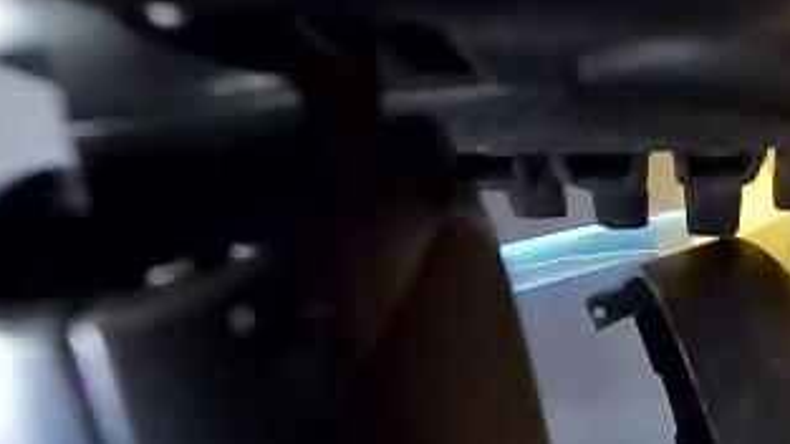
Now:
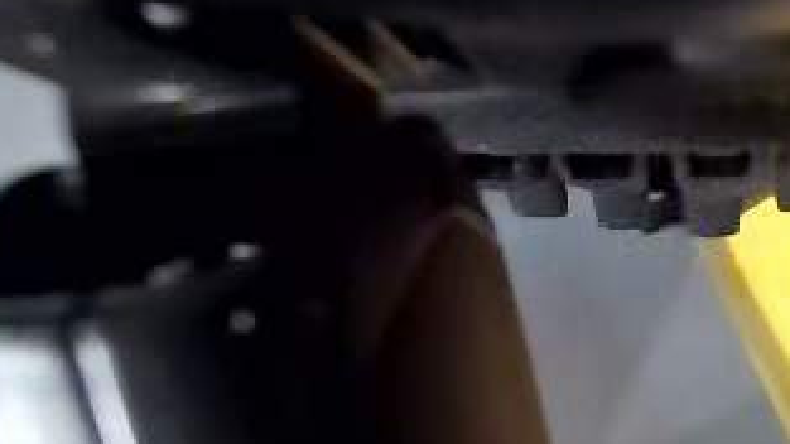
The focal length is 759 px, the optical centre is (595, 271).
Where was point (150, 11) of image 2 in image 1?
on the gripper
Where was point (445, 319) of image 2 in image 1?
on the gripper
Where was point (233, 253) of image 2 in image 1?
on the gripper
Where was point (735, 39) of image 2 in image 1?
on the gripper
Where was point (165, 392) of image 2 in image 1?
on the gripper
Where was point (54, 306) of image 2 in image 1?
on the gripper
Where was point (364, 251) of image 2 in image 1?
on the gripper
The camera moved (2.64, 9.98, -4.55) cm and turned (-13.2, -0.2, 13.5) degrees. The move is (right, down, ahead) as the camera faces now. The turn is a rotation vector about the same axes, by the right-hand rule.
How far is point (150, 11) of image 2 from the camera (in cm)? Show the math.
In image 1: it moves with the camera, so can't triangulate
Depth by eye ≈ 5.6 cm
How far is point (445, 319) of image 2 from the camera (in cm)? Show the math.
In image 1: it moves with the camera, so can't triangulate
Depth by eye ≈ 5.8 cm
